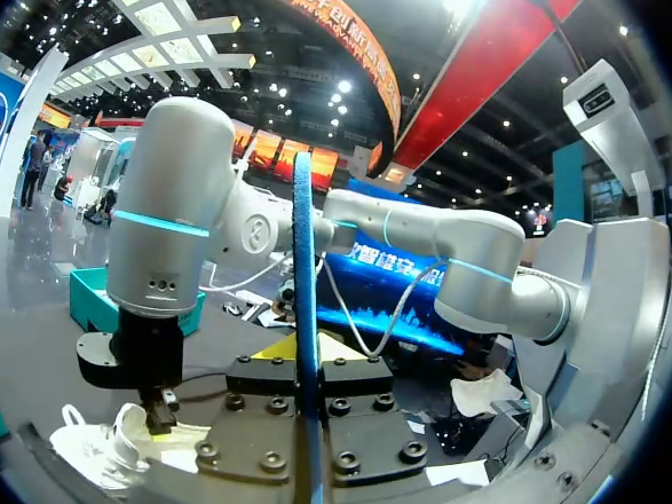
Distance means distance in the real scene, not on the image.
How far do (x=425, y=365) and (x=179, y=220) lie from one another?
342.2 centimetres

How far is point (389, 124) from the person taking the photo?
4.62 metres

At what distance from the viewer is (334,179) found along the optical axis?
22.114 feet

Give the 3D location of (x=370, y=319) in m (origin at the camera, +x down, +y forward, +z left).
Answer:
(0.625, 2.199, -0.325)

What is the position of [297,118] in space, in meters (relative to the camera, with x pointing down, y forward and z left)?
(-3.882, 6.240, 1.086)

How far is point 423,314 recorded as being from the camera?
2.31 meters

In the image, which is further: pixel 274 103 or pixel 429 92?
pixel 274 103

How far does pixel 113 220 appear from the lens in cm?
13.3

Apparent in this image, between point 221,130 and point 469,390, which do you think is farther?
point 469,390

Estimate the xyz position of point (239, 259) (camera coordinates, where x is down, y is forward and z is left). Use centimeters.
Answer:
(0.7, 22.1, 9.2)

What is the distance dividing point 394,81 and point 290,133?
3.63 metres

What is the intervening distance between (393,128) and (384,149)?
2.838 ft

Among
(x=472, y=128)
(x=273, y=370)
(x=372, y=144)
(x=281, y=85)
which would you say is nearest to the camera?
(x=273, y=370)

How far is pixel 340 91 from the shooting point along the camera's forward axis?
4564 millimetres

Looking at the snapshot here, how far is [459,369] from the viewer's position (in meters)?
2.77

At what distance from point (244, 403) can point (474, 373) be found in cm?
366.5

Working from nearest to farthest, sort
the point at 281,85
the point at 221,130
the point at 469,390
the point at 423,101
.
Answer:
the point at 221,130 < the point at 469,390 < the point at 423,101 < the point at 281,85

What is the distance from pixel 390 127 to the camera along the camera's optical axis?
470.5 cm

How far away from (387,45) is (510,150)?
3674 mm

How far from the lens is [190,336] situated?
0.66m

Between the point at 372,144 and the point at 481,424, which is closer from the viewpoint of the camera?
the point at 481,424

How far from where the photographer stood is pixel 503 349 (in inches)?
154.83

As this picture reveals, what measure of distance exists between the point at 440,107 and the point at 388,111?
1067 millimetres
